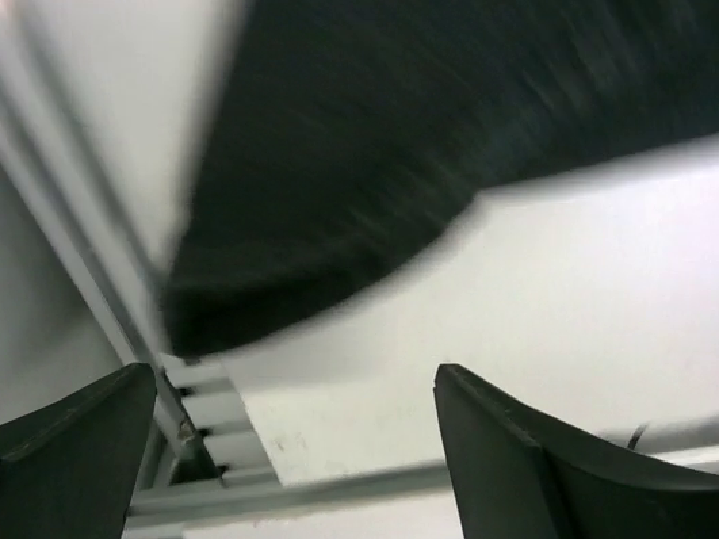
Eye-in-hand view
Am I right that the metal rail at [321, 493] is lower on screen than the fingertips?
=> Yes.
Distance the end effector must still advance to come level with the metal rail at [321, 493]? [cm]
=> 1.5 cm ahead.
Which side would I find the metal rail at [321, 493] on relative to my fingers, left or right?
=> For the metal rail at [321, 493], it's right.
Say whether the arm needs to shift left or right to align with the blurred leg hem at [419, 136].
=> It's right for the blurred leg hem at [419, 136].
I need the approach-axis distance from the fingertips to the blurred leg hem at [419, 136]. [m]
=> Something like 0.058 m.
